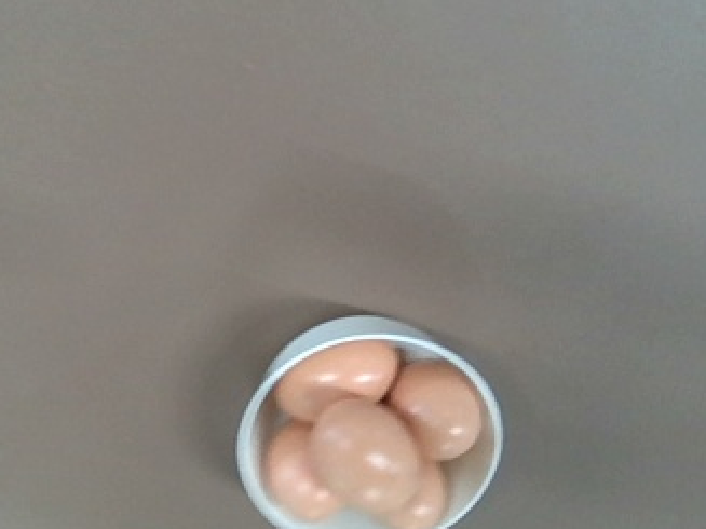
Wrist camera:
Prompt: Tell me how far into the scene the point at (342, 322) sits, measured from the camera. (in m) Just the number.
Response: 0.401

Prompt: I need to know if the point at (476, 342) is closer than 0.81 m to the camera.
Response: Yes

Prompt: Is it the point at (9, 74) or the point at (11, 508) that's closer to the camera?
Response: point at (9, 74)

